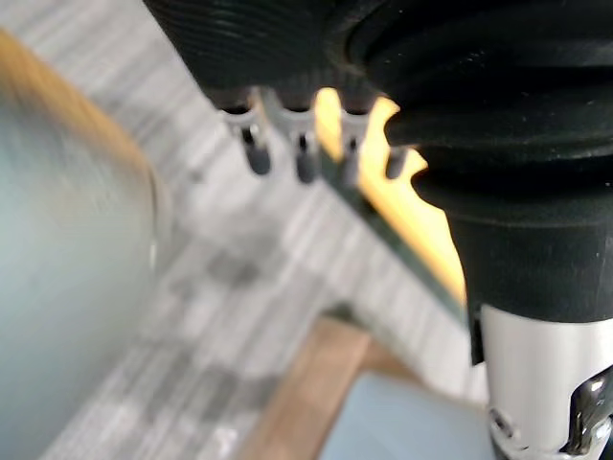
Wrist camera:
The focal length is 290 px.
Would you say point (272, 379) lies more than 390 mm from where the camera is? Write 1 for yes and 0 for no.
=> 1
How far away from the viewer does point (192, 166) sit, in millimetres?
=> 534
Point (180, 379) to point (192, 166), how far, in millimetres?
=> 378
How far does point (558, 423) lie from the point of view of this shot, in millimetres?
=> 101
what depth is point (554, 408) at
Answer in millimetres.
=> 98
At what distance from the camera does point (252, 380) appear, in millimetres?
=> 583
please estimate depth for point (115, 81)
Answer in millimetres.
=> 468
